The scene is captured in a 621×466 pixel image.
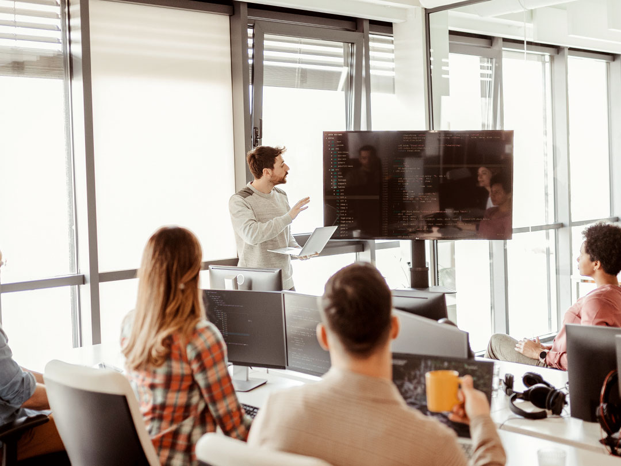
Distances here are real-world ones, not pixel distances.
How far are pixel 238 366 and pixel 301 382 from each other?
29 cm

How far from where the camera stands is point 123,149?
4.28m

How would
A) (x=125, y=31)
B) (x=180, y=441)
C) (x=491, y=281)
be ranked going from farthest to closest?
(x=491, y=281), (x=125, y=31), (x=180, y=441)

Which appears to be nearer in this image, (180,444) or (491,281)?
(180,444)

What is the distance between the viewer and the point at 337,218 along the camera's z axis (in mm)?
4406

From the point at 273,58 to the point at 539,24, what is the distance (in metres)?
1.91

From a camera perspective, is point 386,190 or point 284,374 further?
point 386,190

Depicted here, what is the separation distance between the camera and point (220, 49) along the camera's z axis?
4.72 metres

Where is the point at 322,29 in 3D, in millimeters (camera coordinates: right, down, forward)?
(91, -1564, 5117)

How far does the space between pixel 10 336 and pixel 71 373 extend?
7.84 ft

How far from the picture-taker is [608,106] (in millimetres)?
4200

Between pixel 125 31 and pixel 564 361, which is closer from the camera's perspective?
pixel 564 361

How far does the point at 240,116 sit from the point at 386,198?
123cm

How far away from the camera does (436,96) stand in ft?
17.6

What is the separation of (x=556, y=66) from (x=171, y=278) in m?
3.59

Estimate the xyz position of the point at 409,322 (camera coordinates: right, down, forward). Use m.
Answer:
(0.32, 0.29, 2.17)

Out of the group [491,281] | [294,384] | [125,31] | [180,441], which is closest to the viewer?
[180,441]

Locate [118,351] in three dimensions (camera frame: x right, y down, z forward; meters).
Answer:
(-0.96, 0.59, 3.31)

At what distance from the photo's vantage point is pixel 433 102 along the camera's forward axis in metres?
5.38

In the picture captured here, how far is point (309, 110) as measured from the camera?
17.0 ft

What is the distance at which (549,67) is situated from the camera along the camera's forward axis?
462cm

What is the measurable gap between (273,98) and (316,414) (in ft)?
12.9

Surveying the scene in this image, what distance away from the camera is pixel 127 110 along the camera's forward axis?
4.30 meters
